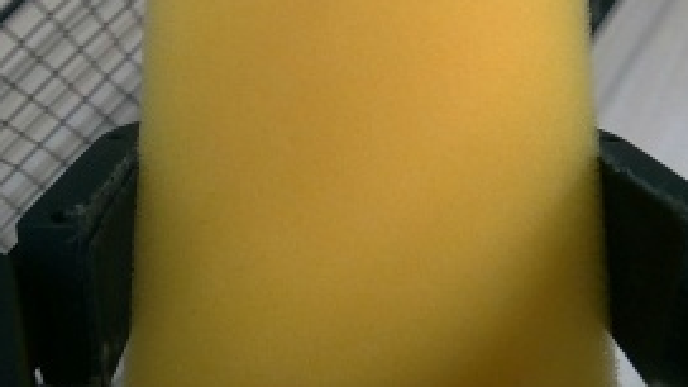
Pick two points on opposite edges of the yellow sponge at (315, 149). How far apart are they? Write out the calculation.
Actual span: about 6.7 cm
Edge pixels: (140, 149), (595, 149)
Apparent span = 595 - 140 = 455 px
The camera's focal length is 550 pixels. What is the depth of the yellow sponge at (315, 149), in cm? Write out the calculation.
Depth = focal length * actual span / apparent span = 550 * 6.7 / 455 = 8.1 cm
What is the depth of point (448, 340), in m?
0.07
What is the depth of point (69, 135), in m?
0.23
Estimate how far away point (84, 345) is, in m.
0.07
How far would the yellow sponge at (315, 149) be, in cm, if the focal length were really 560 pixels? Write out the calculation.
Depth = focal length * actual span / apparent span = 560 * 6.7 / 455 = 8.2 cm
